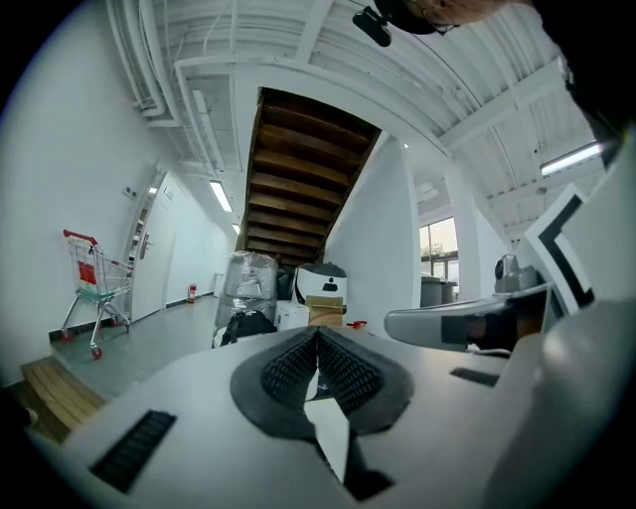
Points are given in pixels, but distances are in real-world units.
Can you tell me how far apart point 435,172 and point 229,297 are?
687.5 centimetres

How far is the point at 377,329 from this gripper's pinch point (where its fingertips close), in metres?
1.314

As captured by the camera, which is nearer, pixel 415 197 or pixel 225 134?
pixel 415 197

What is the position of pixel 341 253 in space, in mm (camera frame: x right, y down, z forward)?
(348, -2, 2096)

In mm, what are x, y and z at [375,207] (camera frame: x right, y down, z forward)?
(619, -488, 1491)

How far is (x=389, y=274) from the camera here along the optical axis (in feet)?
3.822

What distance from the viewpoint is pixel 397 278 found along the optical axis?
1078 mm

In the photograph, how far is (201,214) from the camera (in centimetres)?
277.0

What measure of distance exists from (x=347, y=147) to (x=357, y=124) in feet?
0.911

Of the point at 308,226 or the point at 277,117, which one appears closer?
the point at 277,117

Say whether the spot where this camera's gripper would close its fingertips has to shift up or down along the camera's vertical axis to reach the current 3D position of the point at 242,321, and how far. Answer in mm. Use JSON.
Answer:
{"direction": "down", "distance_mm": 418}

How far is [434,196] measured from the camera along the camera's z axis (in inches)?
211.32

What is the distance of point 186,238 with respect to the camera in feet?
7.726

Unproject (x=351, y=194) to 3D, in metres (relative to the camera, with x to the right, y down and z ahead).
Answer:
(0.501, -0.856, 2.061)

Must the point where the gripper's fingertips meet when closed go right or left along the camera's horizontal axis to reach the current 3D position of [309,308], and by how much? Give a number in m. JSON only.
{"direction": "left", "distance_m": 0.065}

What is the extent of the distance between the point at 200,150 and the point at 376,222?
237.3cm

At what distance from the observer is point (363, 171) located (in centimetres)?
182.1

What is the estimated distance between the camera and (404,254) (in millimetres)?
1043

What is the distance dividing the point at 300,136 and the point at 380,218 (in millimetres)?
1183

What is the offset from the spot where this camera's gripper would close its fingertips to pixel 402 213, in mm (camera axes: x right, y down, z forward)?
(704, -384, 1005)

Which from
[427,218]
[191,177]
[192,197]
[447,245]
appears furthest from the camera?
[427,218]

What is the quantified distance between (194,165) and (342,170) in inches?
86.73

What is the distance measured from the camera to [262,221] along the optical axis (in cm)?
199.9

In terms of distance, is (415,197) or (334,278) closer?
(415,197)

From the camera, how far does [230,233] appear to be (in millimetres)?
4028

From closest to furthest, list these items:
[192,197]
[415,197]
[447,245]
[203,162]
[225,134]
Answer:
1. [415,197]
2. [225,134]
3. [203,162]
4. [192,197]
5. [447,245]

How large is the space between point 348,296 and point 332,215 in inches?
45.28
